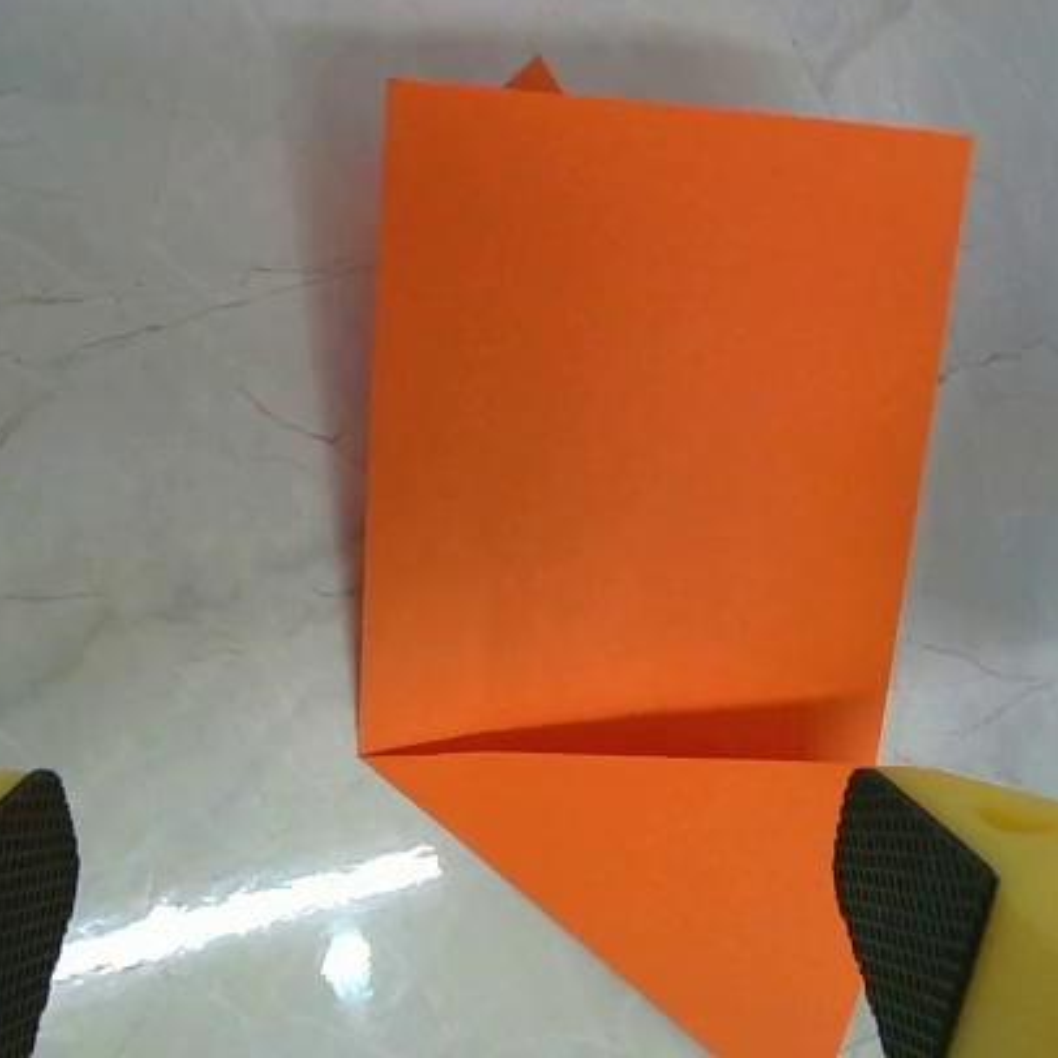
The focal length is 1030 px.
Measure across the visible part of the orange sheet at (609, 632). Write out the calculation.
Real size ≈ 13.4 cm
Edges: (570, 928), (681, 106)
Apparent size = √((681 - 570)² + (928 - 106)²) = 829 px
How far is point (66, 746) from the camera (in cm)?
13.1
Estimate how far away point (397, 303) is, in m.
0.142
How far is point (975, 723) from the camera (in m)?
0.239
